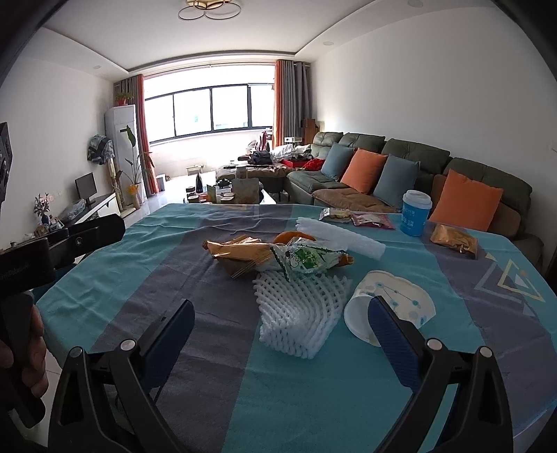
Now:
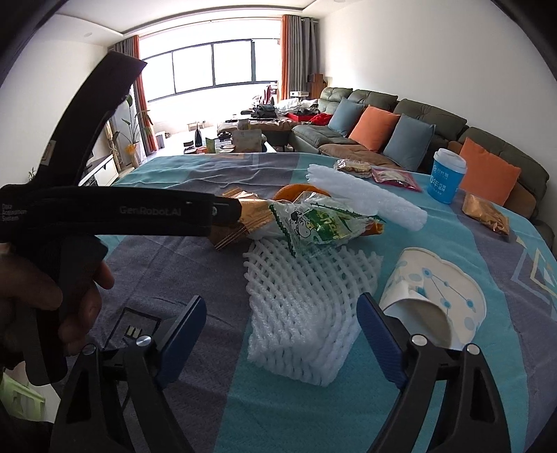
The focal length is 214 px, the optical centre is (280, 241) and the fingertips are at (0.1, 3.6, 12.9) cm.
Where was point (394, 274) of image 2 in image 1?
[356, 288]
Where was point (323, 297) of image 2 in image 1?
[308, 305]
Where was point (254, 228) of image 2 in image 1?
[260, 263]
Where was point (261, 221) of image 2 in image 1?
[265, 257]
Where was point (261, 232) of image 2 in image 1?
[265, 266]
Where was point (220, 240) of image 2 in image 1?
[235, 272]
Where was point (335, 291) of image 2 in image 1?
[316, 302]
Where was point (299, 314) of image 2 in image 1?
[293, 314]
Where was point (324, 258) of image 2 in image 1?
[309, 282]
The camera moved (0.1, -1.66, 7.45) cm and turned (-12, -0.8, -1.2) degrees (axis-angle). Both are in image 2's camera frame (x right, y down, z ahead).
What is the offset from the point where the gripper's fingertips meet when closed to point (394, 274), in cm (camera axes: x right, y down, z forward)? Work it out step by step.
Same point in image 1: (356, 288)
Lens distortion: too large to triangulate
Estimated depth ≈ 12.8 cm
Right of the camera ≈ 7.6 cm
Down from the camera ≈ 2.2 cm
From the fingertips = (right, down, depth) - fingertips = (7.6, 2.2, 12.8) - (0.1, 3.6, 12.9) = (7.5, -1.4, -0.1) cm
If I closed now, would that point be between the fingertips? no
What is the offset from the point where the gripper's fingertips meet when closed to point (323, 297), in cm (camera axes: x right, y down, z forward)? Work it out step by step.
Same point in image 1: (308, 305)
Lens distortion: small
With the camera's turn undone = (308, 305) rotated by (12, 0.8, 1.2) degrees = (309, 259)
Shift in y = 259 - 297 = -38 px
Pixels from centre = 259 - 241 = 18 px
Depth = (focal length * move down - pixels from centre * move ahead) / shift = (214 * (-1.66) - 18 * 7.45) / (-38) = (-355.24 - 134.1) / (-38) = -489.34 / (-38) = 12.9 cm
Right of the camera ≈ 2.7 cm
Down from the camera ≈ 3.5 cm
From the fingertips = (right, down, depth) - fingertips = (2.7, 3.5, 12.9) - (0.1, 3.6, 12.9) = (2.6, -0.1, 0.0) cm
If I closed now, would that point be between the fingertips? maybe
